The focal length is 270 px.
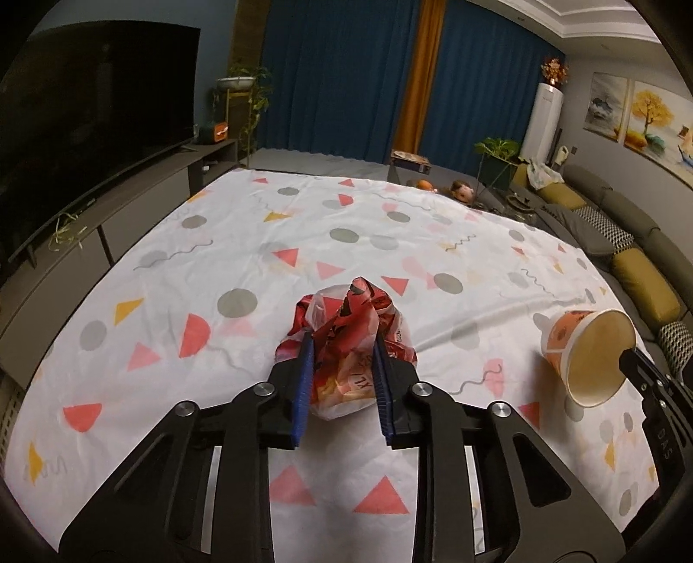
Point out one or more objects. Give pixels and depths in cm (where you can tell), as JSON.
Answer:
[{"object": "long grey cabinet", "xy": [129, 208], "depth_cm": 82.5}, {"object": "dark TV", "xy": [87, 129]}, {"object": "patterned white cloth", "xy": [243, 242], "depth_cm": 25.1}]

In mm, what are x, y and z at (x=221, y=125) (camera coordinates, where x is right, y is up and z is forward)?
(-847, 1038, 1471)

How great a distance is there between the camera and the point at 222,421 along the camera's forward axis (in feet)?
0.214

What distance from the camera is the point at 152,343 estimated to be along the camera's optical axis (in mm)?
145

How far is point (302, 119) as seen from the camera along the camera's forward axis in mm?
2617

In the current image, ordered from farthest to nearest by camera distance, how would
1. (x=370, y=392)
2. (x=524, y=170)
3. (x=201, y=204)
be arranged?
(x=524, y=170)
(x=201, y=204)
(x=370, y=392)

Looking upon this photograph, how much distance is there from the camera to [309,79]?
7.559 ft

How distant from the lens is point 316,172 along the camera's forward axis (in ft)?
7.630

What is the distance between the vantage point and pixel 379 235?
0.975ft

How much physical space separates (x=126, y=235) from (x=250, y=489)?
1.237 metres

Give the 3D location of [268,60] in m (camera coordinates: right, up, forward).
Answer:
(-0.854, 2.429, 2.155)

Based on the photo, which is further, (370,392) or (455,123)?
(455,123)

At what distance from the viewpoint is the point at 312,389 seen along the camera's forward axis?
0.354 ft

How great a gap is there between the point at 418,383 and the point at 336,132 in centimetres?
311.0

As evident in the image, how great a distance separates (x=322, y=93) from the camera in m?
2.417

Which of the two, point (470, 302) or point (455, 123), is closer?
point (470, 302)

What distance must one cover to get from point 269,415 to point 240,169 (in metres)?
0.444

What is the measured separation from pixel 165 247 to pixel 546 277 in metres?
0.479
